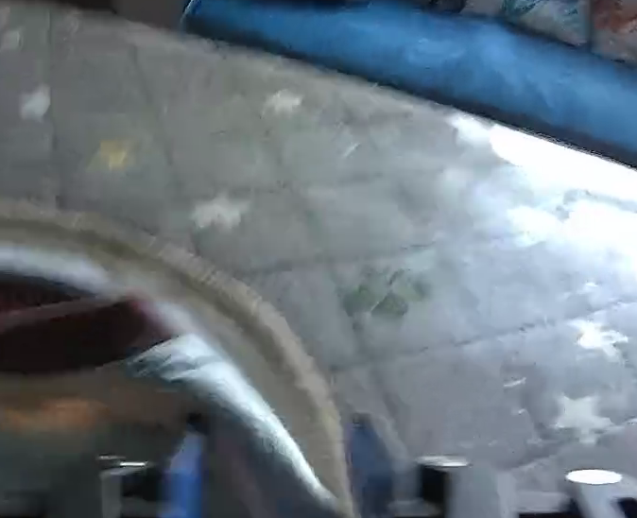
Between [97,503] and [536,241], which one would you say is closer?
[97,503]

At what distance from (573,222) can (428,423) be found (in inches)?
6.15

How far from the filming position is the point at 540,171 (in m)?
0.38

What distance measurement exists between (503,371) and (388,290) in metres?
0.06

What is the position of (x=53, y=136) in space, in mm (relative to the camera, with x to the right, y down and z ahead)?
(-147, -69, 368)

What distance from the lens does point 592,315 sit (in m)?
0.29

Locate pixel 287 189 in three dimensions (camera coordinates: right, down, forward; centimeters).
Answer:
(-1.5, -3.4, 34.4)

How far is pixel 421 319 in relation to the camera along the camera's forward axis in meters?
0.28

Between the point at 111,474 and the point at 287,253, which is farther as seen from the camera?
the point at 287,253

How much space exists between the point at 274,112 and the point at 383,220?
0.11 metres

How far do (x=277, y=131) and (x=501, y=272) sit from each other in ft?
0.50

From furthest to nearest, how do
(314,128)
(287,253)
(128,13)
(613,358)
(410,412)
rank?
1. (128,13)
2. (314,128)
3. (287,253)
4. (613,358)
5. (410,412)

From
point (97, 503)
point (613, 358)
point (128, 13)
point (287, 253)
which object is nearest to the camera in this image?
point (97, 503)

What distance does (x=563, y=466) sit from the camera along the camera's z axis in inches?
9.13

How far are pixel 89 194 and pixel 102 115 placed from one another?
79 mm

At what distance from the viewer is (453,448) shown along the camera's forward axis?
0.24 meters

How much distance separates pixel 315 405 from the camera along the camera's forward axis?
24.7 cm

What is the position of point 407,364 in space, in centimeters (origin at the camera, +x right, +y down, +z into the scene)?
(3.4, 4.0, 26.4)

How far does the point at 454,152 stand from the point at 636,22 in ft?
4.39

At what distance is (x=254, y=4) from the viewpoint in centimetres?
137.5

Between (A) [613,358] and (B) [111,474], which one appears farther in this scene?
(A) [613,358]

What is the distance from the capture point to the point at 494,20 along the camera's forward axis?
4.816ft

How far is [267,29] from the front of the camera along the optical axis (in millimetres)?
1303
